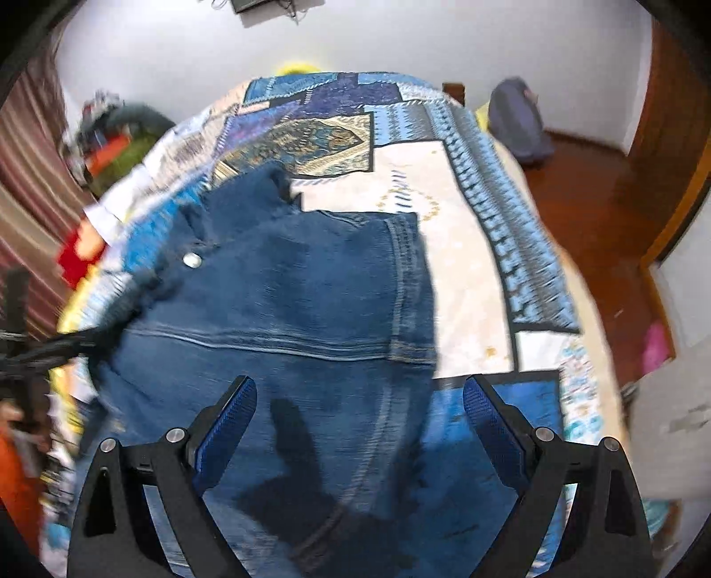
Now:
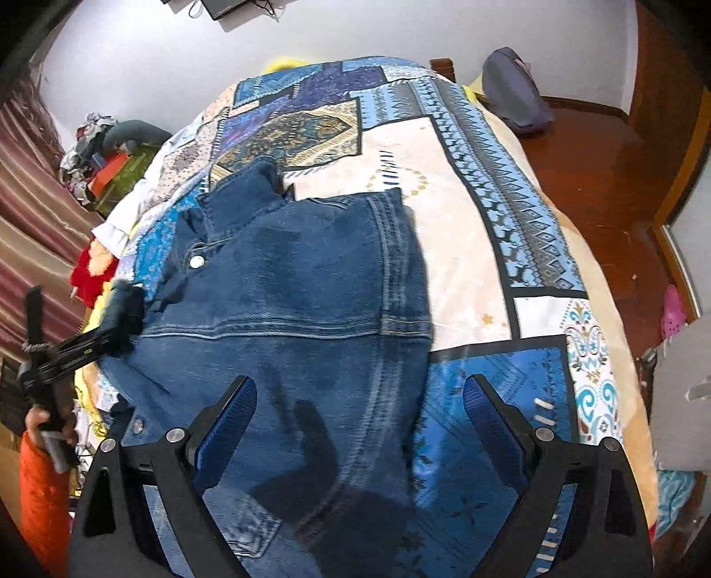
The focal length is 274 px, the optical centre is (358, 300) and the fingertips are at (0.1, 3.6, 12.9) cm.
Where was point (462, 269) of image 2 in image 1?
[468, 299]
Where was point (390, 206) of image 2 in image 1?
[408, 230]
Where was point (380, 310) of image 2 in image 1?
[389, 334]
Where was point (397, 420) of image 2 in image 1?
[402, 445]
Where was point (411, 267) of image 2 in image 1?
[422, 294]
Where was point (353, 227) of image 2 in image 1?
[366, 247]
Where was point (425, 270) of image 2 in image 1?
[434, 297]
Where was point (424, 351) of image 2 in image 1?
[428, 378]
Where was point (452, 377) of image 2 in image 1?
[453, 405]
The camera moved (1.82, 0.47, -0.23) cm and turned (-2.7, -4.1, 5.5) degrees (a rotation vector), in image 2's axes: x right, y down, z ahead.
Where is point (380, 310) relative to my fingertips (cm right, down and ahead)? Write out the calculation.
Same point in image 1: (389, 334)
Lens distortion: small
Without the rotation = (389, 334) rotated by (2.7, 4.1, -5.5) degrees = (411, 317)
Parallax in x = 411 - 380 = 31 px
Pixels from centre = 411 - 358 = 53 px
Depth = (focal length · move right - pixels from centre · move ahead) / parallax = (274 · 1.82 - 53 · (-0.23)) / 31 = (498.68 - (-12.19)) / 31 = 510.87 / 31 = 16.5 cm
Right of the camera = (x - centre x) · depth / focal length = (380 - 358) · 16.5 / 274 = 1.3 cm
Down from the camera = (y - centre y) · depth / focal length = (310 - 300) · 16.5 / 274 = 0.6 cm
Offset = (right, down, depth) - fingertips = (1.3, 0.6, 16.5) - (0.1, 3.6, 12.9) = (1.2, -3.0, 3.6) cm
Between the fingers? no
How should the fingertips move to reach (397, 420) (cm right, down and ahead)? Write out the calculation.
Same point in image 1: (402, 445)
Lens distortion: too large to triangulate
Depth by eye ≈ 13.5 cm
Right of the camera ≈ 2.1 cm
Down from the camera ≈ 6.4 cm
Offset = (right, down, depth) - fingertips = (2.1, 6.4, 13.5) - (0.1, 3.6, 12.9) = (2.0, 2.8, 0.6) cm
Between the fingers? no
